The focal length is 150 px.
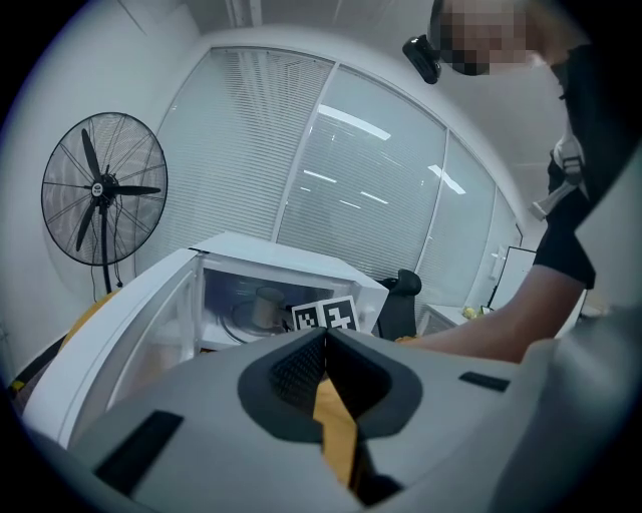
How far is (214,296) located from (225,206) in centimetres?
59.6

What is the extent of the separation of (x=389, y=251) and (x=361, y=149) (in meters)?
0.722

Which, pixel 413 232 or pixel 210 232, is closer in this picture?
pixel 210 232

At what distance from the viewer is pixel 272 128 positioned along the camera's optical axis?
730 mm

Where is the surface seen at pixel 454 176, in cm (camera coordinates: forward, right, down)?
(101.2, 118.9, -71.2)

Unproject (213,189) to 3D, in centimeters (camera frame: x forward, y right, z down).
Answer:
(74.1, -64.7, -39.1)

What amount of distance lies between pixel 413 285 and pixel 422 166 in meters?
0.900

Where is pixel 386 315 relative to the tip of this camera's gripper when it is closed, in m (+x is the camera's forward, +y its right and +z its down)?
(0.758, 0.391, 0.318)

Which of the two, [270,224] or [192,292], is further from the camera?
[270,224]

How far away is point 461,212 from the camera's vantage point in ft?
3.603

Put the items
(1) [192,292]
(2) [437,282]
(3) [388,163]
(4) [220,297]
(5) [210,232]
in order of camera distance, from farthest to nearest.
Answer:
(2) [437,282] > (3) [388,163] > (5) [210,232] > (4) [220,297] > (1) [192,292]

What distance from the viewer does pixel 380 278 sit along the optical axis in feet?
3.465

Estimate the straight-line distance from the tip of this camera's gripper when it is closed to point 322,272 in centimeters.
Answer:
23.1

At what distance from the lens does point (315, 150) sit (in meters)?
0.805

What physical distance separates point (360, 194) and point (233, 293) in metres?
0.873

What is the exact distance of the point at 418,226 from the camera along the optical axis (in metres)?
1.034

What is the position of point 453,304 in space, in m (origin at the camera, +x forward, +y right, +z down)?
(1.319, 1.444, 0.534)

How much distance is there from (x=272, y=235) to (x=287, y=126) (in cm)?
68.5

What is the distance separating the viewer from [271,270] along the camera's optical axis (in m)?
0.284

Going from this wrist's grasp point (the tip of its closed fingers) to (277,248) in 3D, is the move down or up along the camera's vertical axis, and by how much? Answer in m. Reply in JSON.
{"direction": "up", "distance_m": 0.074}

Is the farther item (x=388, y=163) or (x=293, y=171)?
(x=388, y=163)

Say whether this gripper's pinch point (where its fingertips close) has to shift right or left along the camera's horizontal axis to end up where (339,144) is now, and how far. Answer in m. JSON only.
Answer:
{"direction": "right", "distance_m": 0.098}

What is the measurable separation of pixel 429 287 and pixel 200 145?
6.658 feet

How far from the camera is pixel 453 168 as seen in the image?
99.5cm

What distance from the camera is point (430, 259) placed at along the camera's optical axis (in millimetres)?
1110

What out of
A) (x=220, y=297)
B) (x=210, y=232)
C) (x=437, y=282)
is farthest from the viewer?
(x=437, y=282)

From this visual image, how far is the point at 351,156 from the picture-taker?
0.849m
